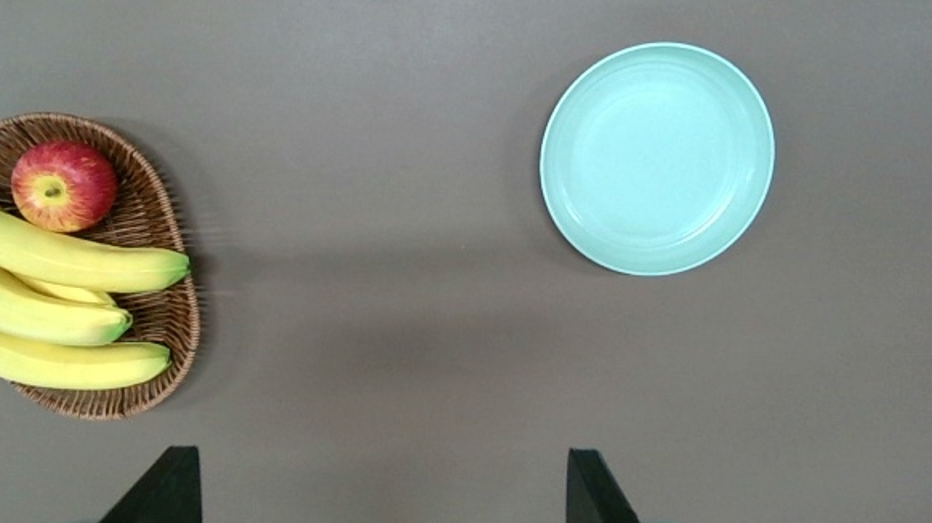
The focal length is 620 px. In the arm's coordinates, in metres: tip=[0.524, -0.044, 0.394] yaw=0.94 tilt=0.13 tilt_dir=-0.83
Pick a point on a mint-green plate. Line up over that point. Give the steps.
Mint-green plate: at (660, 141)
Going straight down, the gripper lands at: (424, 201)
Gap right in the image ≈ 0.205 m
Gap up in the image ≈ 0.048 m
Image right, in the arm's axes = (cos(yaw), sin(yaw)) = (cos(0.94), sin(0.94)) = (0.590, 0.808)
Image up, in the arm's axes = (-sin(yaw), cos(yaw)) = (-0.808, 0.590)
Move = gap right × image right + gap up × image up = 0.205 × (0.590, 0.808) + 0.048 × (-0.808, 0.590) = (0.082, 0.194) m
Target = tip + move = (0.524, -0.044) + (0.082, 0.194) = (0.606, 0.150) m
Distance to move = √(0.082² + 0.194²) = 0.211 m
Lined up before the move (within 0.02 m)? 0.211 ≥ 0.02, so no
